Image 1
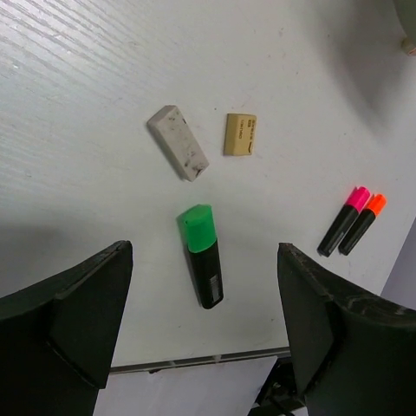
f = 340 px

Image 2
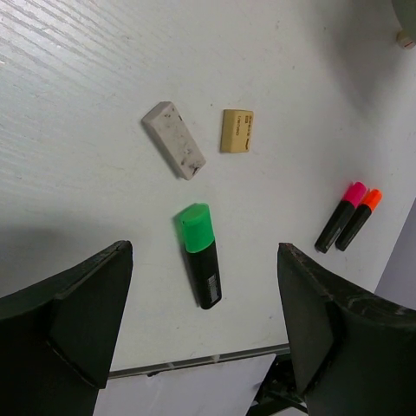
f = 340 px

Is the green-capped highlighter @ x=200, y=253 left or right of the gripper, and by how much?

0.3 inches left

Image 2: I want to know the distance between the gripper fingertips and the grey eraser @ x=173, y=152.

Approx. 3.9 inches

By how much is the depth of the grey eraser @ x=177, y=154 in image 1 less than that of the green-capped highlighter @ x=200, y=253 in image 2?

1.5 inches

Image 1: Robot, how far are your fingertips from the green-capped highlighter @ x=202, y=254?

Approx. 5.2 inches

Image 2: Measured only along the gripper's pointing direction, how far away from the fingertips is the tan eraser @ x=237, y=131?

Approx. 5.2 inches

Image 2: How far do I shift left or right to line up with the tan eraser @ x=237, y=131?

0.8 inches right

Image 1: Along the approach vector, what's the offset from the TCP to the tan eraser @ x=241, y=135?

Approx. 5.3 inches

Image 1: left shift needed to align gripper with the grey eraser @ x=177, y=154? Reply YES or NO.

YES

